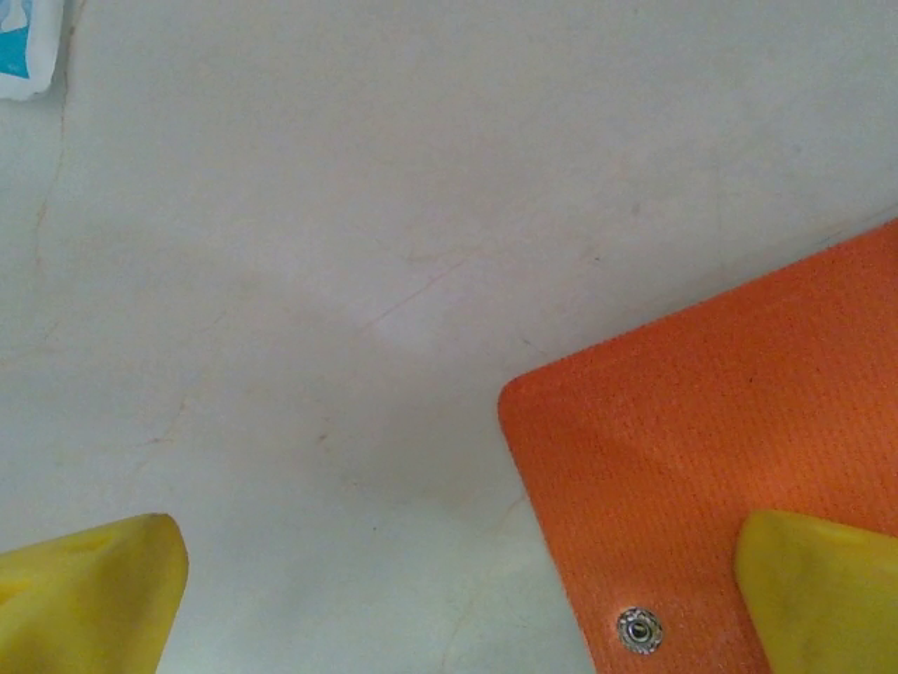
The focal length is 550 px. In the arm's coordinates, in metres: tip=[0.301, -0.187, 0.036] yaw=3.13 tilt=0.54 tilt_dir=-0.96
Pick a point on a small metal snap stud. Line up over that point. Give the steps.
Small metal snap stud: at (640, 632)
Going straight down, the gripper lands at: (492, 503)
Gap right in the image ≈ 0.028 m
Gap up in the image ≈ -0.021 m
Image right, in the arm's axes = (cos(yaw), sin(yaw)) = (cos(3.13), sin(3.13)) = (-1.000, 0.012)
Image up, in the arm's axes = (-sin(yaw), cos(yaw)) = (-0.012, -1.000)
Move = gap right × image right + gap up × image up = 0.028 × (-1.000, 0.012) + (-0.021) × (-0.012, -1.000) = (-0.028, 0.021) m
Goal = tip + move = (0.301, -0.187) + (-0.028, 0.021) = (0.273, -0.166) m
Length of the move = √((-0.028)² + 0.021²) = 0.035 m
Lined up to begin with (within 0.02 m)? 0.035 ≥ 0.02, so no
